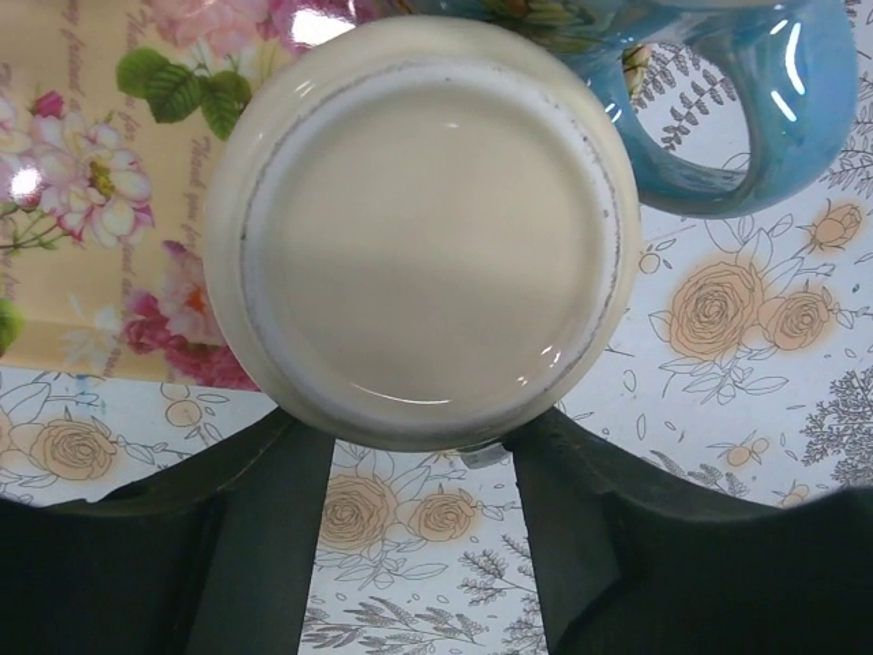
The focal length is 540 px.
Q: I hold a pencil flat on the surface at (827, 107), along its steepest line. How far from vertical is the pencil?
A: 83 deg
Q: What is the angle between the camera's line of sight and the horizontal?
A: 67 deg
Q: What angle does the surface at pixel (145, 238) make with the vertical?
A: 89 deg
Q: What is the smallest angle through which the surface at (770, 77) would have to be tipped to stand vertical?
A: 68 deg
